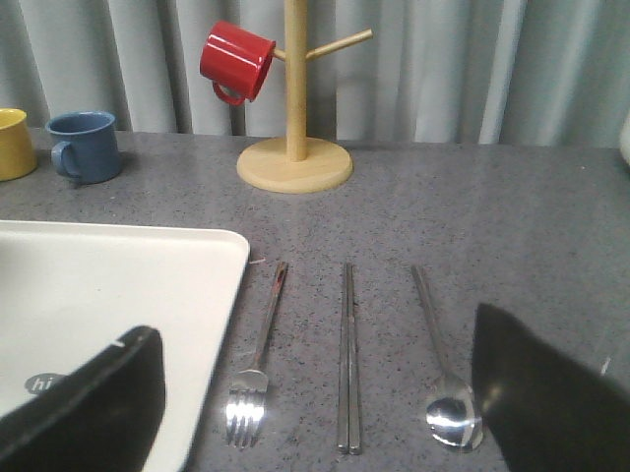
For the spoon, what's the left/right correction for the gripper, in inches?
right: 3.5
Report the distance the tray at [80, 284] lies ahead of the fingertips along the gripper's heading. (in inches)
11.1
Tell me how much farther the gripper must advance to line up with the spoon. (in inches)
6.1
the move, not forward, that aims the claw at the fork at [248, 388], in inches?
left: 1.9, down: 6.0
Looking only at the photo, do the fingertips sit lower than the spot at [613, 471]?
No.
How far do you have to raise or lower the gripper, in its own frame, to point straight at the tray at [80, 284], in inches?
down: 5.0
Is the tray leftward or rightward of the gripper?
left
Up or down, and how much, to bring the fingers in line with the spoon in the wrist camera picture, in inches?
down: 6.2
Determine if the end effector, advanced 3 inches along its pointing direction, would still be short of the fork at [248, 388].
Yes.
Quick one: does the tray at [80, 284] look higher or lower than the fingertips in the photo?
Higher.
